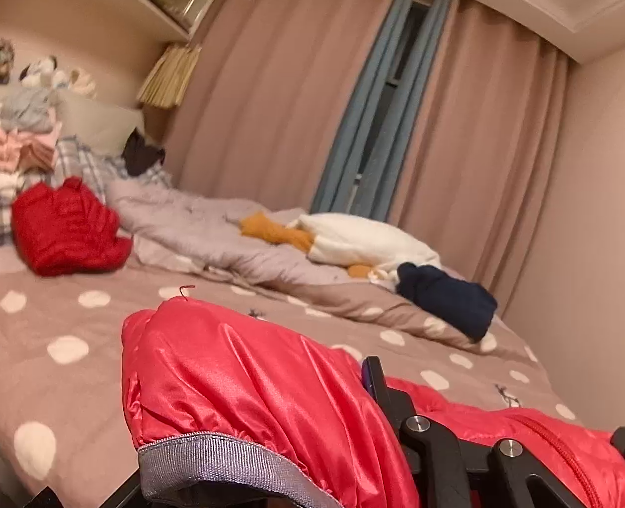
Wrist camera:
Which of the spot at (176, 198) and the spot at (498, 186) is the camera farther from?
1) the spot at (498, 186)
2) the spot at (176, 198)
1
Which of the spot at (336, 25) and the spot at (564, 362) is the camera farther from?
1) the spot at (336, 25)
2) the spot at (564, 362)
1
Which of the spot at (124, 200) and the spot at (230, 118) is the camera farther from?
1) the spot at (124, 200)
2) the spot at (230, 118)
2
